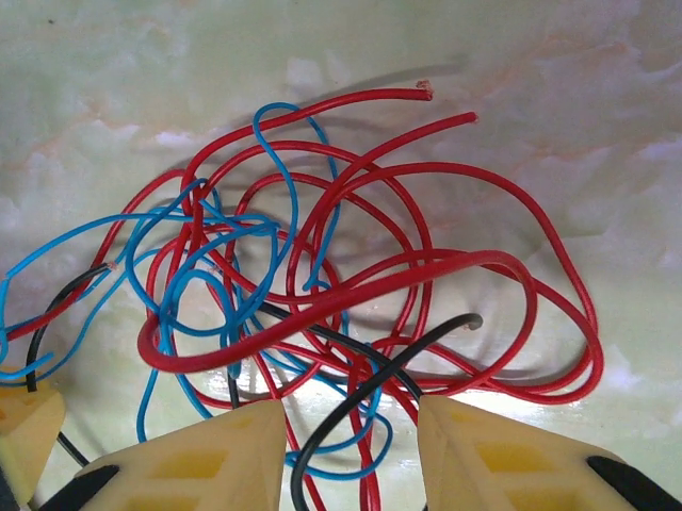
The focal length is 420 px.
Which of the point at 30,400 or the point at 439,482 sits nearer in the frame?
the point at 439,482

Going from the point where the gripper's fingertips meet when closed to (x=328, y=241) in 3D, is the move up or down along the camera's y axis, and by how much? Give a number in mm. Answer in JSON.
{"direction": "up", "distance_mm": 42}

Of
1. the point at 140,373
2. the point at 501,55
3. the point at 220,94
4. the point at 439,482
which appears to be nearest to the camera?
the point at 439,482

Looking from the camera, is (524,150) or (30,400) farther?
(30,400)

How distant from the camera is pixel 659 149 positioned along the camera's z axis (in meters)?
0.134

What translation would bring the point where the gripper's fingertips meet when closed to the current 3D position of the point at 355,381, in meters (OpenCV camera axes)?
(0.003, 0.012, 0.066)

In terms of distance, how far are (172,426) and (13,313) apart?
94 millimetres

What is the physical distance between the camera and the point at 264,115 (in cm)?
15.8

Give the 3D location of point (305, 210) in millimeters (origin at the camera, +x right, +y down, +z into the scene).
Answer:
(-15, -18, 160)

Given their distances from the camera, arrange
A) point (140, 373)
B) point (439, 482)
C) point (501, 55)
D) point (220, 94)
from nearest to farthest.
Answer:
point (439, 482), point (501, 55), point (220, 94), point (140, 373)

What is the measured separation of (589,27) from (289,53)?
10.2cm

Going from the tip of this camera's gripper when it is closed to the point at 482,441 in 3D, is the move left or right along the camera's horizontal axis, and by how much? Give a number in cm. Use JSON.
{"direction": "right", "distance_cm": 2.2}

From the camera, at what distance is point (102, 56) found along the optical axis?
0.549 feet

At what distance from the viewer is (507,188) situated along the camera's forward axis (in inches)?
5.64

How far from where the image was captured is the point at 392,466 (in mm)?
169

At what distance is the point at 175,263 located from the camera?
159mm

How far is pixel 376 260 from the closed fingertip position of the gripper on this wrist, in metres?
0.075

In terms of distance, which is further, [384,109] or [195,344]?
[195,344]

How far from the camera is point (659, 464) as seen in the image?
14.9 cm

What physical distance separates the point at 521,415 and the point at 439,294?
5.6 cm

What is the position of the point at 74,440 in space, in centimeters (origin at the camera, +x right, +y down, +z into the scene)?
(-13.1, 9.0, 20.0)

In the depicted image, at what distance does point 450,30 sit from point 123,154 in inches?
5.40

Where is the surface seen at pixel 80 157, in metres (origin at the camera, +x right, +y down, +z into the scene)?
(-0.113, -0.043, 0.176)

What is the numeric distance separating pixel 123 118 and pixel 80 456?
15.8 cm

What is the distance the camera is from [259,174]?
16.2cm

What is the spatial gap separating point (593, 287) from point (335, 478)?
0.403ft

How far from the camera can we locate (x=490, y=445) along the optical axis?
0.070m
